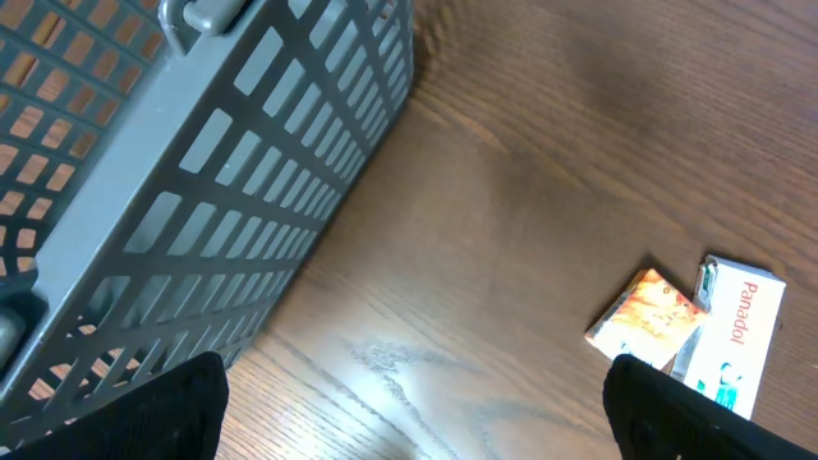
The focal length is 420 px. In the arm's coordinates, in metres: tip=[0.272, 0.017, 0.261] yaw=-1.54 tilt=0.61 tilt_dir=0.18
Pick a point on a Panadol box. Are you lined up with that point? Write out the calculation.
Panadol box: at (739, 291)
Going straight down, the gripper lands at: (443, 315)
Gap right in the image ≈ 0.235 m
Gap up in the image ≈ 0.022 m
Image right, in the arm's axes = (cos(yaw), sin(yaw)) = (cos(-1.54), sin(-1.54)) = (0.031, -1.000)
Image up, in the arm's axes = (-sin(yaw), cos(yaw)) = (1.000, 0.031)
Move = gap right × image right + gap up × image up = 0.235 × (0.031, -1.000) + 0.022 × (1.000, 0.031) = (0.029, -0.234) m
Target = tip + move = (0.272, 0.017) + (0.029, -0.234) = (0.301, -0.217) m
Length of the move = √(0.029² + (-0.234)²) = 0.236 m
Lined up (within 0.02 m)? 0.236 ≥ 0.02, so no
